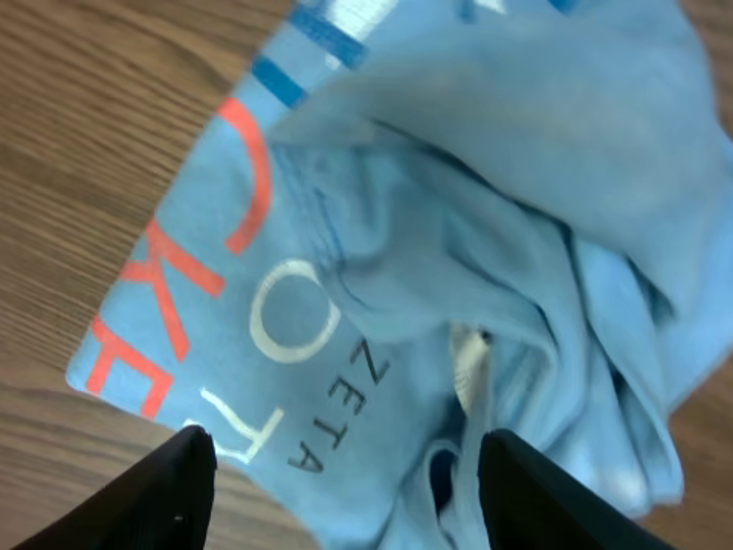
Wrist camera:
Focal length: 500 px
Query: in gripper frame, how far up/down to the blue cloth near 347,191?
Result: 26 mm up
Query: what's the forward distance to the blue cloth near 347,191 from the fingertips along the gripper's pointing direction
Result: 95 mm
